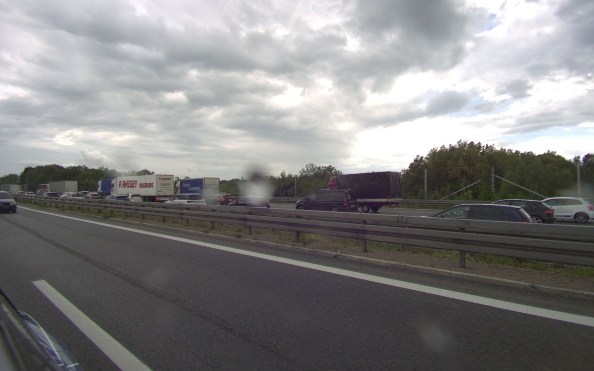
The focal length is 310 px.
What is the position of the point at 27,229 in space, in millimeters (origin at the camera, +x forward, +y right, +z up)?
(11907, -10216, -1680)

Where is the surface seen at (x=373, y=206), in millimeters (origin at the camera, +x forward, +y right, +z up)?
(25248, 6649, -1745)

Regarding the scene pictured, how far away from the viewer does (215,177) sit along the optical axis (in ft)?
140

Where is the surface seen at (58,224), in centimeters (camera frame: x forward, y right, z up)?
(1359, -1031, -171)

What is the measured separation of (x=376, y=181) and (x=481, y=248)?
19.9 metres

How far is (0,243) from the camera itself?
28.4ft

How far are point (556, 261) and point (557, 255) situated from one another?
0.26ft

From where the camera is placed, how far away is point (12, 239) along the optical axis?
937 cm

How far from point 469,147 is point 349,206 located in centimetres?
4195

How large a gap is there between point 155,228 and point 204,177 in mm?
30995

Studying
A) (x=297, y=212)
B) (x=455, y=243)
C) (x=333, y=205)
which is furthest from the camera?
(x=333, y=205)

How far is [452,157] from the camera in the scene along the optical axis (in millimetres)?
56036

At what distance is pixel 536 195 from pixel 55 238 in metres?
37.8

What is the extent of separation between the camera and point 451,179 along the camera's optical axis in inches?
2174

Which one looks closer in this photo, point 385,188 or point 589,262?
point 589,262

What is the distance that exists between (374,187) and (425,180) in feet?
35.3

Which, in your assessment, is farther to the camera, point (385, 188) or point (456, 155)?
point (456, 155)

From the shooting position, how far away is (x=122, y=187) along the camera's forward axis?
48461mm

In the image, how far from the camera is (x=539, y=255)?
4617 mm

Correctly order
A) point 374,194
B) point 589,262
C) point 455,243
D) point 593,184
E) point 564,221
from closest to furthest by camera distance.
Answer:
point 589,262 → point 564,221 → point 455,243 → point 374,194 → point 593,184

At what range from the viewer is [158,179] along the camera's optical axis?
1619 inches

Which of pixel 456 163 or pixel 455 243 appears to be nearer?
pixel 455 243

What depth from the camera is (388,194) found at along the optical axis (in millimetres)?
23954
